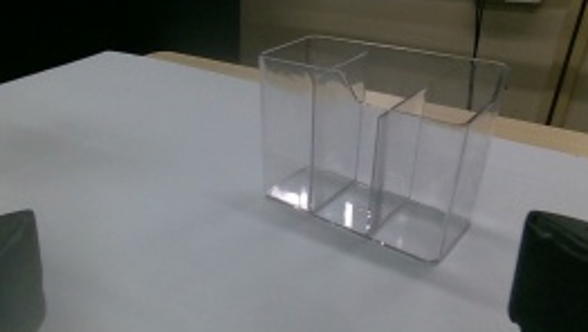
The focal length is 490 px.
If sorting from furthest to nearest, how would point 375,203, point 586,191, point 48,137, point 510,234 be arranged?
point 48,137 → point 586,191 → point 510,234 → point 375,203

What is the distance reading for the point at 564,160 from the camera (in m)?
0.395

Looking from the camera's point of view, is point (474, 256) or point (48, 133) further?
point (48, 133)

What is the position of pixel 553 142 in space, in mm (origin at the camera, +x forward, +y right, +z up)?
(471, 231, 20)

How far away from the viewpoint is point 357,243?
0.301 m

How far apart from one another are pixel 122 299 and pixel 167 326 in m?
0.034

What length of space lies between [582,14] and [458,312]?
133.1 centimetres

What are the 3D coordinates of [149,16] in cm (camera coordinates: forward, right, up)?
(114.1, -34.4, 35.4)

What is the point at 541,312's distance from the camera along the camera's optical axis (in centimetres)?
8.6

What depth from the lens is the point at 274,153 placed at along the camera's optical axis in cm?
32.2

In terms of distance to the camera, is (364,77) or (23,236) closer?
(23,236)

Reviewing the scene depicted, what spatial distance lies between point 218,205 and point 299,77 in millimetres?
108

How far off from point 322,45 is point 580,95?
1302 millimetres

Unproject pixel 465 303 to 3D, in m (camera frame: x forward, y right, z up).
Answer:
(0.257, 0.087, -0.071)

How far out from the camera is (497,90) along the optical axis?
26.8cm

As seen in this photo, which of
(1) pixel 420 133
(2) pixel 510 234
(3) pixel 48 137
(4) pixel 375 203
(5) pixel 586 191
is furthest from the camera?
(3) pixel 48 137

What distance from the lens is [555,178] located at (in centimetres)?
37.2

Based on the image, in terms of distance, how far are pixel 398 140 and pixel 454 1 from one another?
1.333m

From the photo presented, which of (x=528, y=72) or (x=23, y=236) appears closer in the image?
(x=23, y=236)

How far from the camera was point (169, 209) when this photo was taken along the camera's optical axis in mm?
328

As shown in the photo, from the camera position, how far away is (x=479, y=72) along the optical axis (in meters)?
0.283

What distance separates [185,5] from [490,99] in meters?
1.120

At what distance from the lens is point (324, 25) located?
66.64 inches
